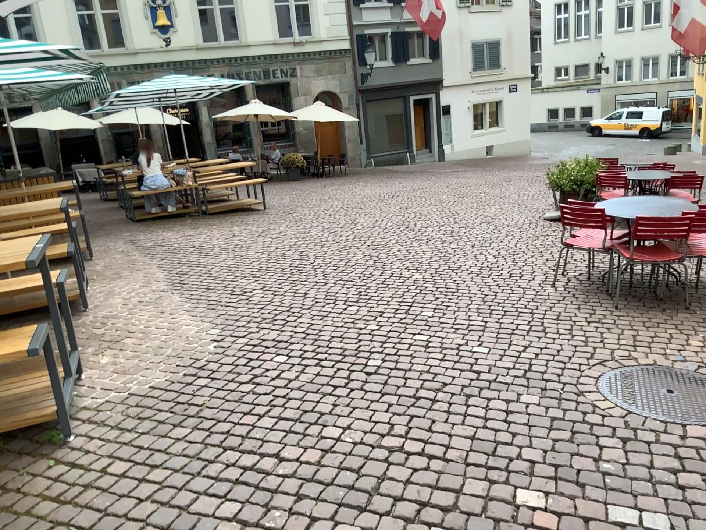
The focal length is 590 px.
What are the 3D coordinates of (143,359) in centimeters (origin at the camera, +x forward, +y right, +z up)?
(391, -136, -62)

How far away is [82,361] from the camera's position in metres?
3.85

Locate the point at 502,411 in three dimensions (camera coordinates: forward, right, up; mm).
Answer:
(3033, 803, -756)

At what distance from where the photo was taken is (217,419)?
3051 mm

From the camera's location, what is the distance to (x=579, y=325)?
14.0 ft

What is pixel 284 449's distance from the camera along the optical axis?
2729 millimetres

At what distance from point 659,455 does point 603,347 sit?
4.29 feet

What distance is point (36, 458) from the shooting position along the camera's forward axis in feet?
9.20

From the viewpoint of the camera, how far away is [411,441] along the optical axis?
9.07 ft

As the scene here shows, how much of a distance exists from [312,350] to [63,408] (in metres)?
1.54

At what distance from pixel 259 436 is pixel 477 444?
3.42ft

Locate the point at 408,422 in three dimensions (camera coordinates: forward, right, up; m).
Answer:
(2.94, 0.31, -0.79)

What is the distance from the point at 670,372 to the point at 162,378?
305 cm

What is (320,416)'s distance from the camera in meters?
3.03

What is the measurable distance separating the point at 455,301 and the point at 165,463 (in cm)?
290

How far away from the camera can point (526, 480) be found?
2.45 meters

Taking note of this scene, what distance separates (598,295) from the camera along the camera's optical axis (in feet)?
16.2
